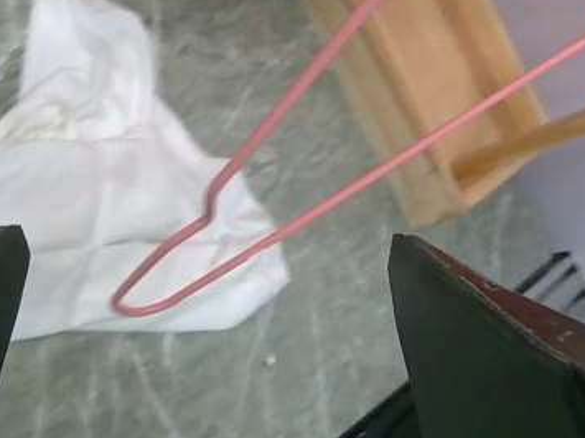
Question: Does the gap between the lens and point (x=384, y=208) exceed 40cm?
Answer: yes

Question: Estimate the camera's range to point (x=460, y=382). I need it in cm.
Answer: 10.7cm

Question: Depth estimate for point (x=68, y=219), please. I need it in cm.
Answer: 34.3cm

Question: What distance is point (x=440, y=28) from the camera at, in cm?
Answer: 71.0cm

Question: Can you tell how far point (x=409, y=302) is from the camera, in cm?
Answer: 13.5cm

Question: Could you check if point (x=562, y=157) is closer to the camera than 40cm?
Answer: no

